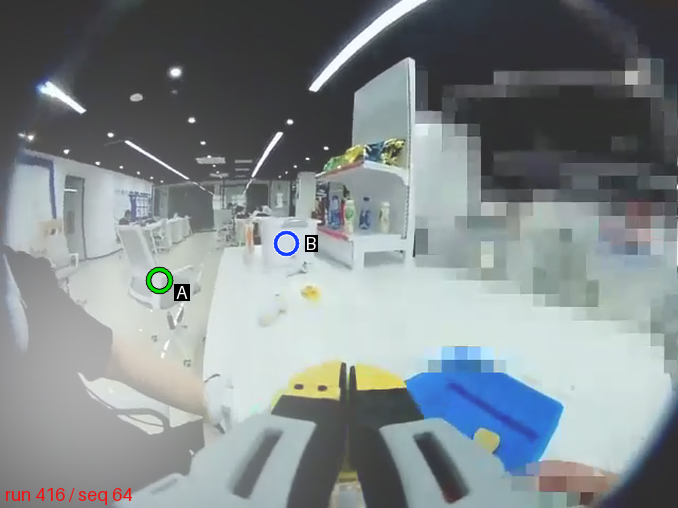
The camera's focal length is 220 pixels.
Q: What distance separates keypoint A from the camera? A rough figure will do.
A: 99 cm
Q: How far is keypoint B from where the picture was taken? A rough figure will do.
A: 110 cm
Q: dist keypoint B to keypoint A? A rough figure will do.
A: 88 cm
